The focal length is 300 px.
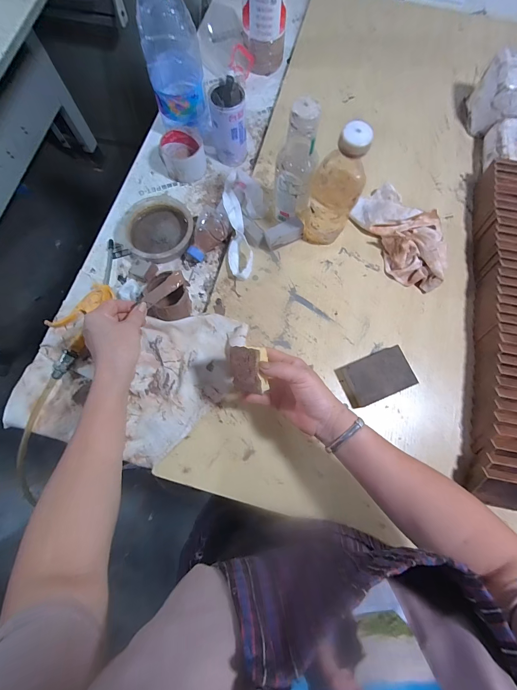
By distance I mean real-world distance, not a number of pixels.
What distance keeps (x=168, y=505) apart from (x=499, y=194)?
1.46 meters

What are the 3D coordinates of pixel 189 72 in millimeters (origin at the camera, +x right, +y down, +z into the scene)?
(-125, -493, 542)

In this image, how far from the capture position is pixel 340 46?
701 millimetres

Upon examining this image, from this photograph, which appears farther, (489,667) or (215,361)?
(215,361)

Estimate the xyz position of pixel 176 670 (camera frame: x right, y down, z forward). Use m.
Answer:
(-0.049, 0.193, 0.177)

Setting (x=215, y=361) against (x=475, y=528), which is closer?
(x=475, y=528)

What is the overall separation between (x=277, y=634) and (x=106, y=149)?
2.22m

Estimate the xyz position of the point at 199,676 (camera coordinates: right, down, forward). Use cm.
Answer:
(-3.5, 19.7, 17.8)

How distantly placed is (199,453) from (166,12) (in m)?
0.69

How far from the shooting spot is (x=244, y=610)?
0.21 meters

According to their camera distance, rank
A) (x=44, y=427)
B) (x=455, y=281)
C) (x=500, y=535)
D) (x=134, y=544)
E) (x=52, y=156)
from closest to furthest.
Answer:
(x=500, y=535)
(x=44, y=427)
(x=455, y=281)
(x=134, y=544)
(x=52, y=156)

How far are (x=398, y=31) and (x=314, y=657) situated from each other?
1138 mm

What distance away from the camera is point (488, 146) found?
1.961 ft

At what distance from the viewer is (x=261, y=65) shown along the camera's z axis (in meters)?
0.68

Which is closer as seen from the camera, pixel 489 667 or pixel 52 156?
pixel 489 667

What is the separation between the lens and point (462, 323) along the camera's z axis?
1.733 ft

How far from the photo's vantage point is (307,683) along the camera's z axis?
0.612 ft

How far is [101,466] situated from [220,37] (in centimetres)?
87.4

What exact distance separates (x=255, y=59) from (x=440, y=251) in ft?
1.95

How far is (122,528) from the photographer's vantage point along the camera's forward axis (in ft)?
4.05

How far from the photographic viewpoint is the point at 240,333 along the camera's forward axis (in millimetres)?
500

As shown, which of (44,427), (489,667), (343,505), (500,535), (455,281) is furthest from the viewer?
(455,281)

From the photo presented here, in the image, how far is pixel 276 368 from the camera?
0.37 meters
